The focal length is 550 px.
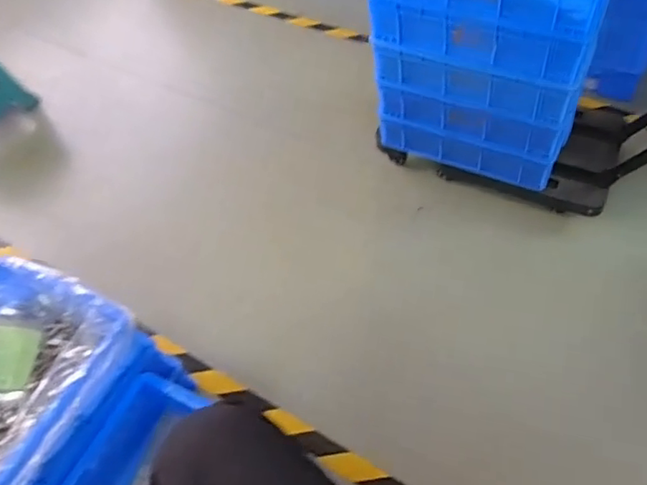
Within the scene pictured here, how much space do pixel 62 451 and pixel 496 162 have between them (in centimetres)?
90.4

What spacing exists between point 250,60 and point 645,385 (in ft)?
4.447

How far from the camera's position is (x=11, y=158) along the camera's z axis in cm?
161.4

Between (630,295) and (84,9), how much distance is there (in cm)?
188.8

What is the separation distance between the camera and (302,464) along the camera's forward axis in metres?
0.506

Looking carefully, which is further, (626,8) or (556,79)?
(626,8)

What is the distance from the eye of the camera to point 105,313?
90.0 centimetres

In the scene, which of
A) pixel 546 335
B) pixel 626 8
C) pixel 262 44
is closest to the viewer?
pixel 546 335

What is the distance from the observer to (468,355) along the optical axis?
1.136 m

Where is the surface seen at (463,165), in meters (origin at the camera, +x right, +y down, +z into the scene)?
(0.314, -0.172, 1.177)

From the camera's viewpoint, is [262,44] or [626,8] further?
[262,44]

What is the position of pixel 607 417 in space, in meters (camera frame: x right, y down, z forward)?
(0.512, 0.311, 0.958)

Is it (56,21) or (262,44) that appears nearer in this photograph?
(262,44)

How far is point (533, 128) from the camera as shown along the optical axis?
0.983 meters

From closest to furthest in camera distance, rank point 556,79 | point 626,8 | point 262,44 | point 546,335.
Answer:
point 556,79, point 546,335, point 626,8, point 262,44

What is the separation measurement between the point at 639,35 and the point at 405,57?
792 mm

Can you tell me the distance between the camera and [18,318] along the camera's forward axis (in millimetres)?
998

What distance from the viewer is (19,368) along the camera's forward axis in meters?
0.946

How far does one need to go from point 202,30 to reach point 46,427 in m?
1.328

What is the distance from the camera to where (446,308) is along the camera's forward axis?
117.6cm

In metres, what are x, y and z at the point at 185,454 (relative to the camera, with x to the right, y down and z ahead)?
(-0.115, 0.182, 0.522)

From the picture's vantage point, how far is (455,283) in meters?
1.183

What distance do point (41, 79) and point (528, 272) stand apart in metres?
1.539
